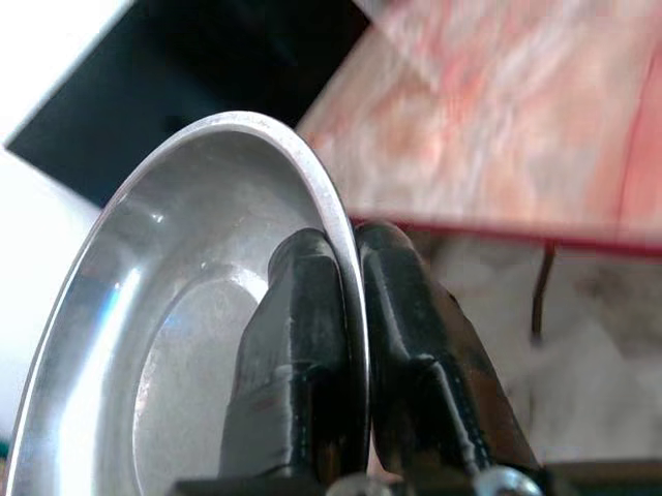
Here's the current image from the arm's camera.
direct distance the surface at (657, 411)–the surface at (445, 70)	759mm
straight-line distance the surface at (130, 397) to the surface at (360, 297)	156mm
camera-to-surface at (136, 411) distance	178mm
measured depth of the surface at (580, 280)	1035mm
distance between the surface at (580, 280) and the surface at (136, 411)	1112mm
